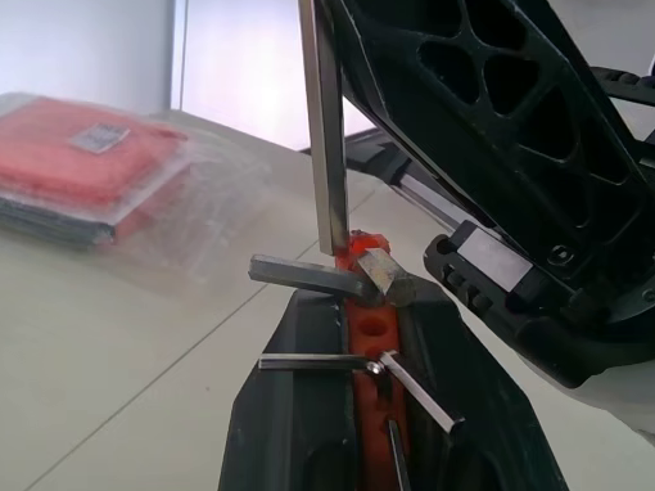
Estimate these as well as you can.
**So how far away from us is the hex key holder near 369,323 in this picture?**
About 0.076m

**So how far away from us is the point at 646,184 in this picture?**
About 0.081m

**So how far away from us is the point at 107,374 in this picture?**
About 0.335m

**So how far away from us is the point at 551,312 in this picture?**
About 0.096m

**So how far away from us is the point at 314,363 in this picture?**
About 0.065m

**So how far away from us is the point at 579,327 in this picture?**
About 0.097m

